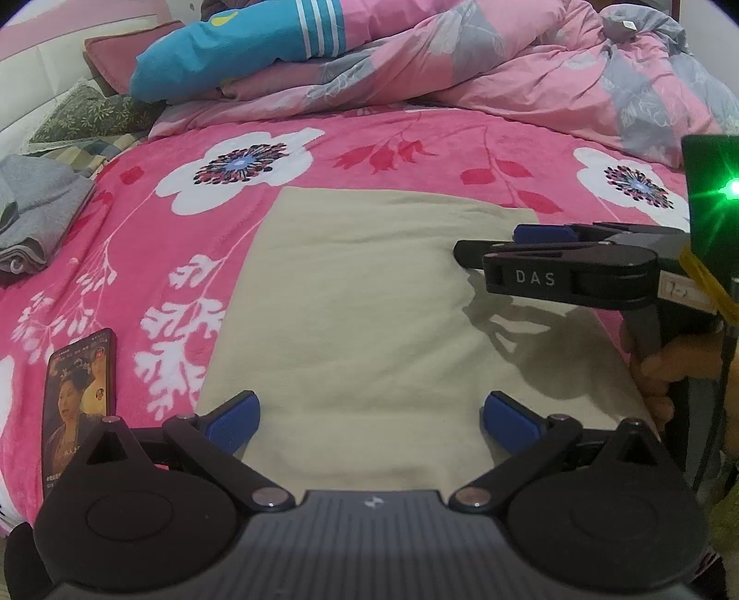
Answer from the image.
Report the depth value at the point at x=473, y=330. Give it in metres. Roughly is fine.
about 0.17 m
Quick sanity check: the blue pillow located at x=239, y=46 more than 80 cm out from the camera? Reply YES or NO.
NO
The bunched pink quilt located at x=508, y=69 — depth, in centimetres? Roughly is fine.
about 52 cm
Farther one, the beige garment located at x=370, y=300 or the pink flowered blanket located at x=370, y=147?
the pink flowered blanket
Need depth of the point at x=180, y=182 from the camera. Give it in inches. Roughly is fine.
about 16 in
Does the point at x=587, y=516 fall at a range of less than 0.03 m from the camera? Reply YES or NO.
NO
